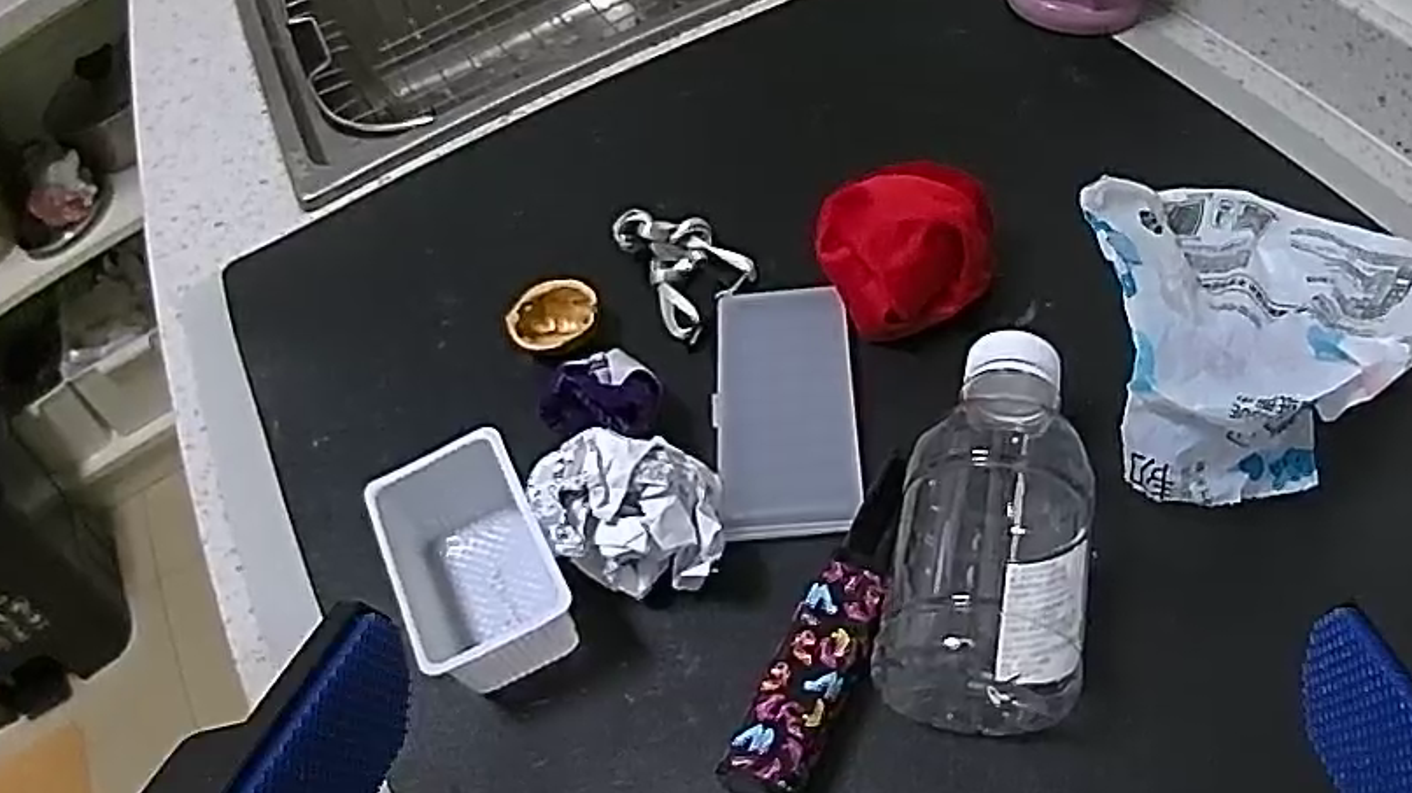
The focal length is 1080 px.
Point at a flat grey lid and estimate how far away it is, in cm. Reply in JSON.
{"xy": [789, 410], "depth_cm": 39.0}
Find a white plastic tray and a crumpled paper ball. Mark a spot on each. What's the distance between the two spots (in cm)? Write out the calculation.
White plastic tray: at (468, 559), depth ≈ 36.1 cm
Crumpled paper ball: at (628, 513), depth ≈ 33.1 cm
Difference across the image ≈ 7.1 cm
Depth difference = 36.1 - 33.1 = 3.0 cm
Distance = √(difference across the image² + depth difference²) = √(7.1² + 3.0²) = 7.7 cm
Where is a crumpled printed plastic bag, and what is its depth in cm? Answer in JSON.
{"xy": [1253, 340], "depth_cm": 34.6}
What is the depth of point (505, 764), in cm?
31.0
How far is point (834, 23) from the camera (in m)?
0.57
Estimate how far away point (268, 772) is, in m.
0.08
